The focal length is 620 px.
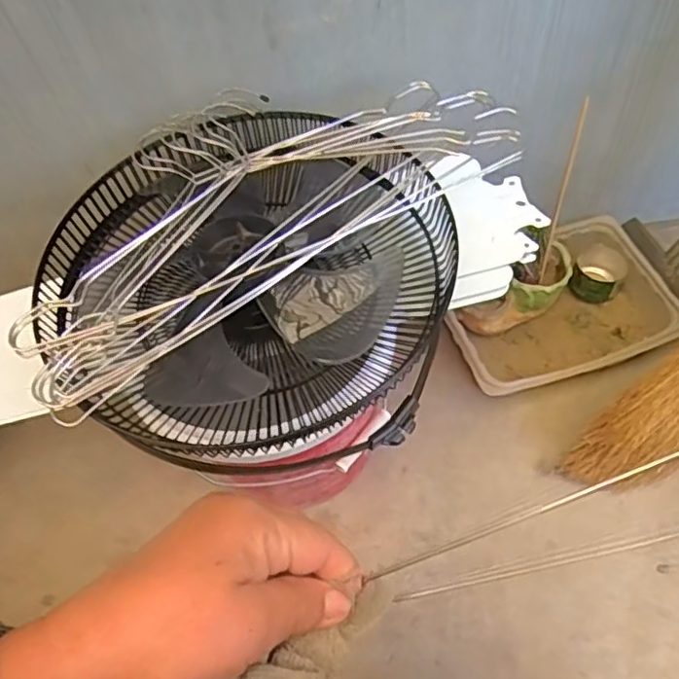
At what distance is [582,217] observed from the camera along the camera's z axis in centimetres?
88.6

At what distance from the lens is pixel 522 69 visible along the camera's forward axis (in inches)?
26.30

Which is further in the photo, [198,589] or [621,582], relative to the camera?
[621,582]

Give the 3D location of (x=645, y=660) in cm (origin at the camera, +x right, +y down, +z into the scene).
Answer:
(31.2, 32.7, 62.8)

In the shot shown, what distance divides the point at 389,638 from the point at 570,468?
0.284 meters

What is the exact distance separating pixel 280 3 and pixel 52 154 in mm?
277

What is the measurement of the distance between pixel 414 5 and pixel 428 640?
2.110 feet

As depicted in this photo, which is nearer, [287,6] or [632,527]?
[287,6]

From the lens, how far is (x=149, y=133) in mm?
610

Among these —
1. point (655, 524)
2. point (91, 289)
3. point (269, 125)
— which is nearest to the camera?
point (91, 289)

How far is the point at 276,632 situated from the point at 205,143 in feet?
1.678

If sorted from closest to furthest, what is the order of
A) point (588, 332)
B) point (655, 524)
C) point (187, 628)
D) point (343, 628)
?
point (187, 628) < point (343, 628) < point (655, 524) < point (588, 332)

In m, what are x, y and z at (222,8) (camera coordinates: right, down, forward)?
(-0.105, -0.296, 0.550)

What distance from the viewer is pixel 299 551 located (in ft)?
0.893

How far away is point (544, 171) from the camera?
2.561 ft

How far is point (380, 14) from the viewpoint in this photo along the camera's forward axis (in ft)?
1.909

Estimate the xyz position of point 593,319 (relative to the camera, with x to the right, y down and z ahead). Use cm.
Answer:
(35.7, -2.8, 86.4)

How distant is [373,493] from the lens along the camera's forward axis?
0.747 meters

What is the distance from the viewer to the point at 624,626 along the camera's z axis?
0.645 metres

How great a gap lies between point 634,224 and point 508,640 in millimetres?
586

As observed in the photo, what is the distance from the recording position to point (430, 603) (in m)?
0.677

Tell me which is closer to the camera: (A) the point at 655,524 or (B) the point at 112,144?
(B) the point at 112,144

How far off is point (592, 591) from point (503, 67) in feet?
1.876
